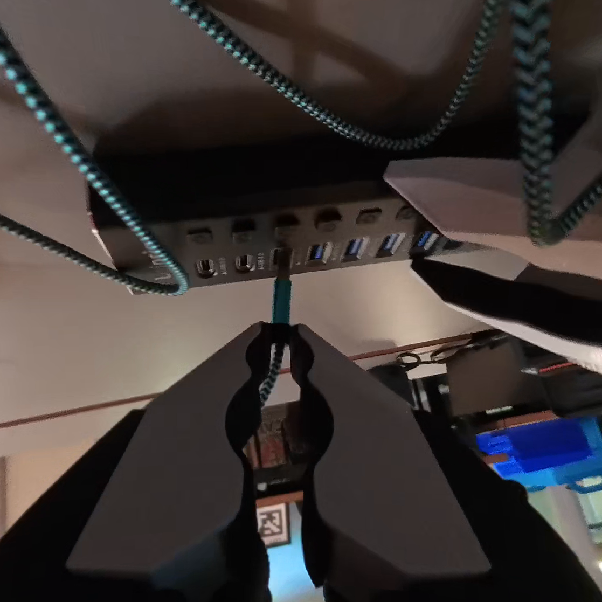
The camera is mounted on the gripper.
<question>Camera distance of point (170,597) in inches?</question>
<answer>2.1</answer>
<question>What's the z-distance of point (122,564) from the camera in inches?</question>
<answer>2.3</answer>
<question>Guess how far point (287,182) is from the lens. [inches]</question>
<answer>5.3</answer>
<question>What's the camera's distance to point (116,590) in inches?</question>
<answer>2.2</answer>
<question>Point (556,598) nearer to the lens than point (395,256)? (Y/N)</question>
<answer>Y</answer>
